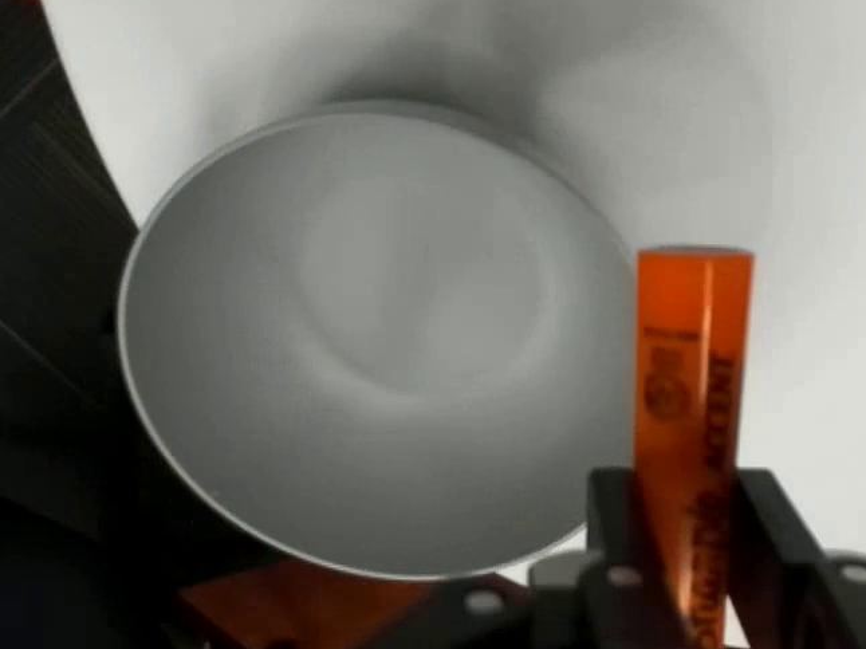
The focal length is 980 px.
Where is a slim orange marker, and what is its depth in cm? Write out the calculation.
Location: (696, 384)
Edge pixels: (634, 449), (734, 451)
Size in the image = √((734 - 634)² + (451 - 449)²) = 100 px
Physical size ≈ 1.6 cm
Distance from the camera = focal length · physical size / size in the image = 980 · 1.6 / 100 = 15.7 cm
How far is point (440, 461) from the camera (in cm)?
37.2
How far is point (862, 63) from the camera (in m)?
0.308
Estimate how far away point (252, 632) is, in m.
1.523
